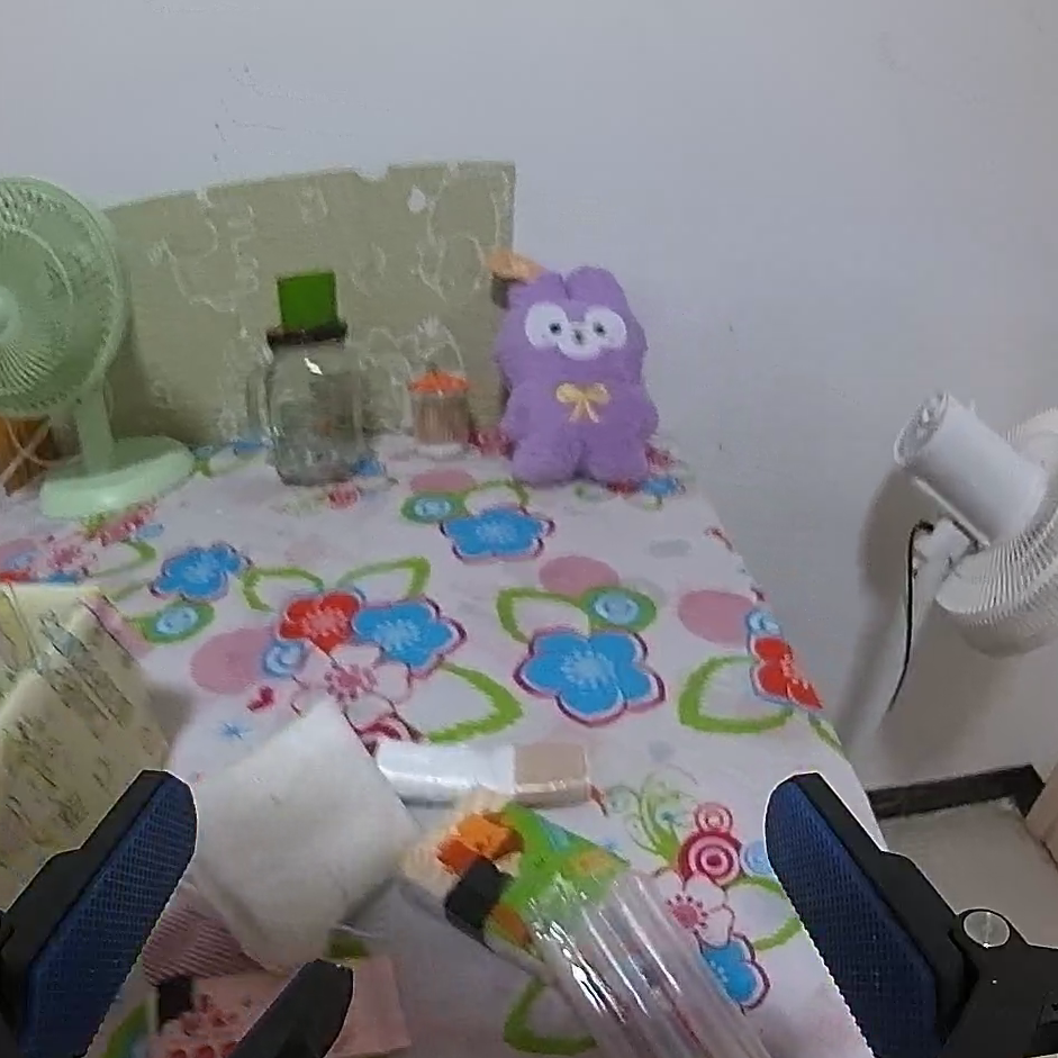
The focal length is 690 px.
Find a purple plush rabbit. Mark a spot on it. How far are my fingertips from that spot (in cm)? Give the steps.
Where the fingertips would meet: at (484, 773), depth ≈ 12.9 cm
Purple plush rabbit: at (581, 412), depth ≈ 55.8 cm
Forward = object depth − fingertip depth = 55.8 − 12.9 = 42.9 cm
Right of the fingertips ≈ 8.4 cm
Down from the fingertips ≈ -17.7 cm
Straight-line distance = √(forward² + right² + down²) = √(42.9² + 8.4² + (-17.7)²) = 47.2 cm
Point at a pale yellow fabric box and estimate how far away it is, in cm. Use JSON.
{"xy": [69, 732], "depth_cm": 22.8}
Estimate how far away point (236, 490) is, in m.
0.597
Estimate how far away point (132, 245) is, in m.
0.609
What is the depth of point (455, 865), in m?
0.236
